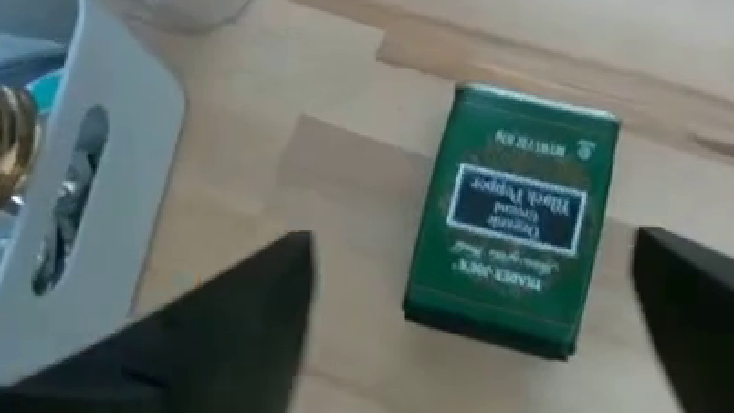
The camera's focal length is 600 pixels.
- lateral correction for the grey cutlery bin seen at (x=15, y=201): left
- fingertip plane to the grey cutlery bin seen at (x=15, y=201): 6.0 centimeters
